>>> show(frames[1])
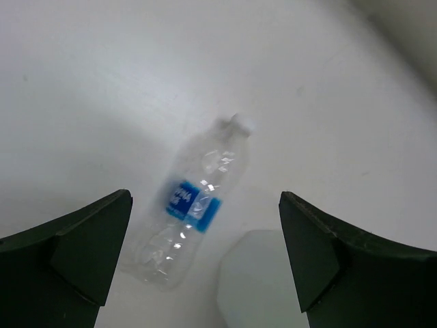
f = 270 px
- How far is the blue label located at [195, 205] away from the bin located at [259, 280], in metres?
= 0.194
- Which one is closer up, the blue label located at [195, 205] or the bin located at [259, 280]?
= blue label
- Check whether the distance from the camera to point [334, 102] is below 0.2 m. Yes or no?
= no
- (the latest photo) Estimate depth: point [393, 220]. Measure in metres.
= 0.526
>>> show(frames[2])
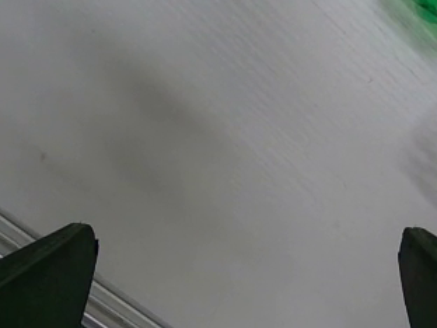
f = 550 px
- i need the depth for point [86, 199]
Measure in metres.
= 0.350
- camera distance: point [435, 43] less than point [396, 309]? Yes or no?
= yes
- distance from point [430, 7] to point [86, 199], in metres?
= 0.228
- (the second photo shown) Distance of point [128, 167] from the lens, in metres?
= 0.340
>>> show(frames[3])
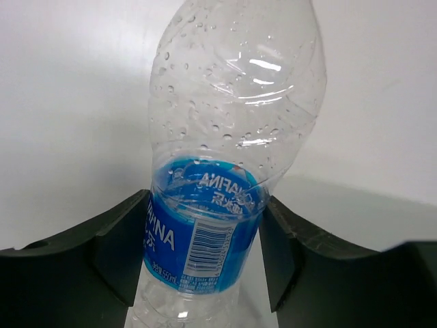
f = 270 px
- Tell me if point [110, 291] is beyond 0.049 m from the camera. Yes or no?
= yes
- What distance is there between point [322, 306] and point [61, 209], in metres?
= 0.245
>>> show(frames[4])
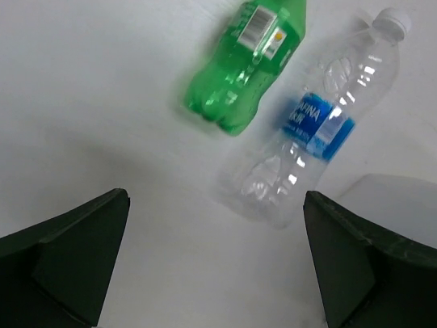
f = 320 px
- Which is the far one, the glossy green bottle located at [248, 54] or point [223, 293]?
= point [223, 293]
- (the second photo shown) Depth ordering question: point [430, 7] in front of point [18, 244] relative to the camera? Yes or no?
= yes
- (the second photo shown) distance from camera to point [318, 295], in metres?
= 0.365
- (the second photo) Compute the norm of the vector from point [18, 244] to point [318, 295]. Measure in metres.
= 0.200
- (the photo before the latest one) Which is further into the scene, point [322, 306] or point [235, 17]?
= point [235, 17]
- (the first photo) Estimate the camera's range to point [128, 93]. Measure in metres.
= 0.320
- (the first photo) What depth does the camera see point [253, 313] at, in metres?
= 0.415
